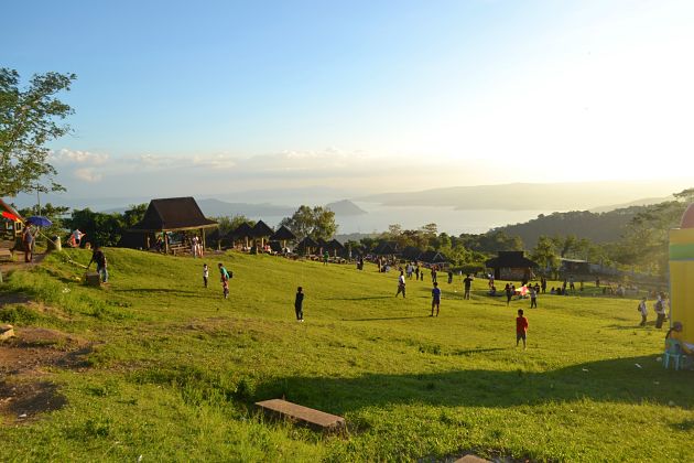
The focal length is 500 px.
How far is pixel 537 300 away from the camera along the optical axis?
32375mm

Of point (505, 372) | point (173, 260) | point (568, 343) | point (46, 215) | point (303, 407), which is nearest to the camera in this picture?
point (303, 407)

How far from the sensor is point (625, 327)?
22312 millimetres

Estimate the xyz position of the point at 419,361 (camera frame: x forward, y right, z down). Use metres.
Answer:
(12.85, 1.86, 3.33)

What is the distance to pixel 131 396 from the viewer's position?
27.4 ft

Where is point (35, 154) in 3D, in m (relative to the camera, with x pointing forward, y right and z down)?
(23.02, -14.33, -3.53)

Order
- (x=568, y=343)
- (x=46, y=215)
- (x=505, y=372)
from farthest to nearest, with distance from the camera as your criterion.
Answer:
(x=46, y=215) > (x=568, y=343) > (x=505, y=372)

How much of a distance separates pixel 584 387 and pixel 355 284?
62.8ft

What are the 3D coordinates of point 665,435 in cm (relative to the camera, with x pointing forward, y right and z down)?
(791, 505, 324)

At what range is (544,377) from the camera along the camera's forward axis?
12172 millimetres

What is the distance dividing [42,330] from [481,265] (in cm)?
5450

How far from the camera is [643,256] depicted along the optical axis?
2532 inches

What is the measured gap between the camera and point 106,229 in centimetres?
6197

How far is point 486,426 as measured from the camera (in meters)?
7.84

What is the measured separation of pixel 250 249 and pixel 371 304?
18078 mm

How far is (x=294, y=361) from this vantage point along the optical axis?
1105cm

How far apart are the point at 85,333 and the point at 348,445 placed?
29.0 ft

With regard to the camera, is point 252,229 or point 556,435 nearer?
point 556,435

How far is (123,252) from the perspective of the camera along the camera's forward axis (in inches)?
1029

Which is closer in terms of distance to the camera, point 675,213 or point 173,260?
point 173,260

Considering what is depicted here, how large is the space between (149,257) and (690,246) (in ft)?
77.6

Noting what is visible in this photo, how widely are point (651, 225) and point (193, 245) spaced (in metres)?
65.7

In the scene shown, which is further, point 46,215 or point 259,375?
point 46,215
